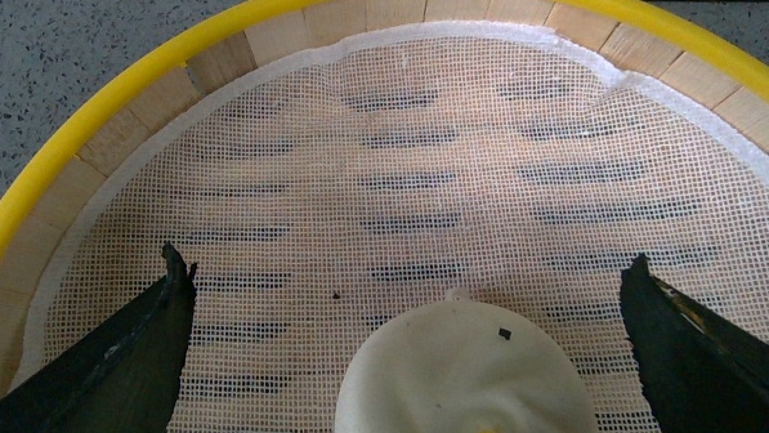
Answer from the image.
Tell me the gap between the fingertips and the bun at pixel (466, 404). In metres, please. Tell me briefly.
The gap from the gripper tips to the bun at pixel (466, 404) is around 0.025 metres.
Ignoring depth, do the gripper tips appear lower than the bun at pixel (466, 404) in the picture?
No.
